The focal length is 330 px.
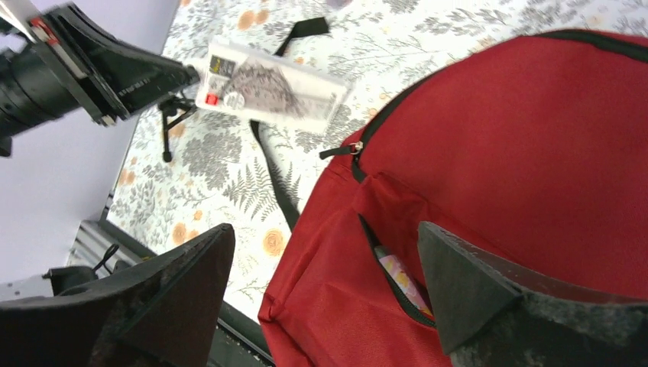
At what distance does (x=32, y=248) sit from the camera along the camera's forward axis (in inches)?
27.94

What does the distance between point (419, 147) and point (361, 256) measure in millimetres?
121

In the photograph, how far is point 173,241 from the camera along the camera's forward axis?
59.1 centimetres

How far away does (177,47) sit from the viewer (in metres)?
0.70

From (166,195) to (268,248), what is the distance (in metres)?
0.28

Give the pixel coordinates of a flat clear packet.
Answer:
(267, 88)

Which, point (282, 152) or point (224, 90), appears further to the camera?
point (282, 152)

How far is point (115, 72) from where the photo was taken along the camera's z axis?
307mm

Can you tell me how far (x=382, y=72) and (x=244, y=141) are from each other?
246 mm

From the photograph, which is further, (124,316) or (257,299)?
(257,299)

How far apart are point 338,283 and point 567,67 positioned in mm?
251

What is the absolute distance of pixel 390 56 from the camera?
1.425ft

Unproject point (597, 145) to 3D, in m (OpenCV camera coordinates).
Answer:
(0.207, -0.032, 0.249)

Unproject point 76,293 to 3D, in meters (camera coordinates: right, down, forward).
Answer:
(-0.057, 0.024, 0.074)

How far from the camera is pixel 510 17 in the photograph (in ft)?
1.20

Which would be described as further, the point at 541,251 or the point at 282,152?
the point at 282,152

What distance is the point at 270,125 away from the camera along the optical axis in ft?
1.70

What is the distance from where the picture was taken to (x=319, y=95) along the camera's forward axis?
409mm
